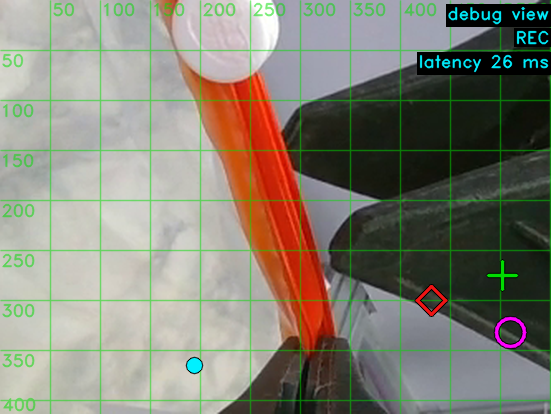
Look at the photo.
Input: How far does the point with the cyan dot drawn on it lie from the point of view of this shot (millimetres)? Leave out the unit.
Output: 541
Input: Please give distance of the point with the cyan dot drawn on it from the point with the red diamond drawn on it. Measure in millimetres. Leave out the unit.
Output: 439
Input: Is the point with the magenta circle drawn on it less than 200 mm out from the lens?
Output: Yes.
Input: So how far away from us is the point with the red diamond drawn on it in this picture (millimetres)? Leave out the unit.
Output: 128
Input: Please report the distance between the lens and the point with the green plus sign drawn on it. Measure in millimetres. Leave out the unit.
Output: 130
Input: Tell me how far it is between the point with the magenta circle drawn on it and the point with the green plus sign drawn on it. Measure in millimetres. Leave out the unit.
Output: 15
